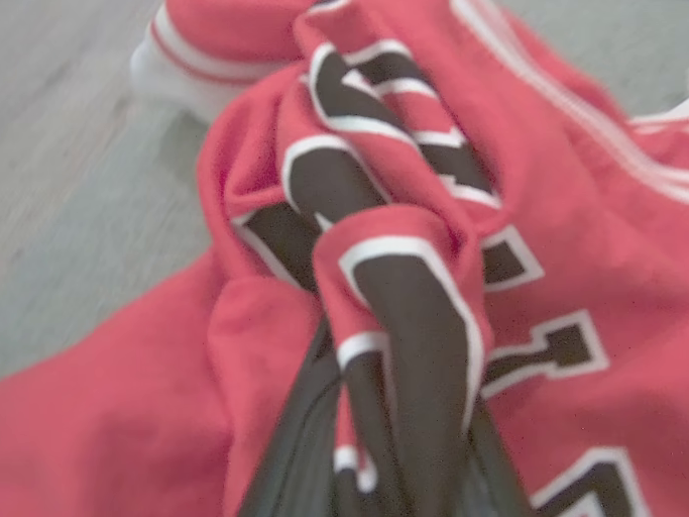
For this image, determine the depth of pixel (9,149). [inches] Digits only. 29.9
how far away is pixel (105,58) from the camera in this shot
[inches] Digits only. 33.8
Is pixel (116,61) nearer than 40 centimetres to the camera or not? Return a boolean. False
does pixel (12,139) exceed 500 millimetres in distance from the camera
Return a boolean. True
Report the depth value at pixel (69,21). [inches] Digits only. 36.6
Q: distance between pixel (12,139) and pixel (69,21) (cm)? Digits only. 30.3
